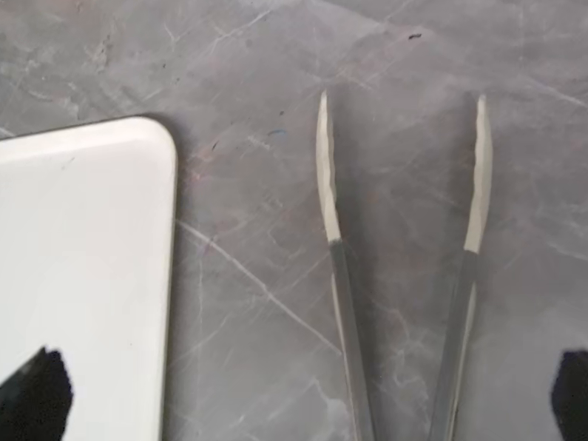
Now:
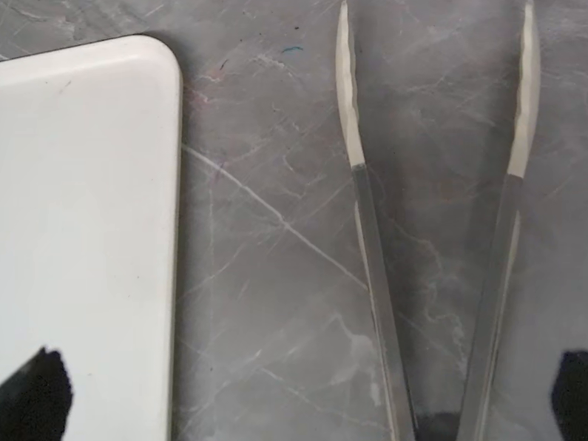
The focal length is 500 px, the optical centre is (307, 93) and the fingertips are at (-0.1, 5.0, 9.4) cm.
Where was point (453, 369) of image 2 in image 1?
[418, 431]
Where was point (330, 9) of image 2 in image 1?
[311, 97]
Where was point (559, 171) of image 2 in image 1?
[511, 246]
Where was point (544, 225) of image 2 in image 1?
[499, 296]
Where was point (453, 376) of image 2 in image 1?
[418, 437]
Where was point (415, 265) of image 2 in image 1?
[385, 332]
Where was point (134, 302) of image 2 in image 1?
[126, 367]
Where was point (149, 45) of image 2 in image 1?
[148, 126]
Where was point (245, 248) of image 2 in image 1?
[232, 317]
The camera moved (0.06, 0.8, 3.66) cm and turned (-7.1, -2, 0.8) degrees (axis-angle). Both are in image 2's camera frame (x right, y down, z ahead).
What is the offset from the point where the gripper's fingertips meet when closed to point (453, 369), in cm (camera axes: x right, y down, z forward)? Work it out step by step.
Match in image 1: (418, 431)
Lens distortion: small, but non-square pixels can throw off triangulation
Depth ≈ 21.0 cm
Right of the camera ≈ 6.1 cm
Down from the camera ≈ 10.9 cm
Offset = (right, down, depth) - fingertips = (6.1, 10.9, 21.0) - (-0.1, 5.0, 9.4) = (6.2, 5.9, 11.6) cm
Would closing now pinch that exact spot? no
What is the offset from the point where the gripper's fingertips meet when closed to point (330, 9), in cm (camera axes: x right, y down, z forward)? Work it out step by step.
Match in image 1: (311, 97)
Lens distortion: small, but non-square pixels can throw off triangulation
Depth ≈ 30.6 cm
Right of the camera ≈ 1.4 cm
Down from the camera ≈ -4.8 cm
Offset = (right, down, depth) - fingertips = (1.4, -4.8, 30.6) - (-0.1, 5.0, 9.4) = (1.5, -9.8, 21.2) cm
Would closing now pinch that exact spot? no
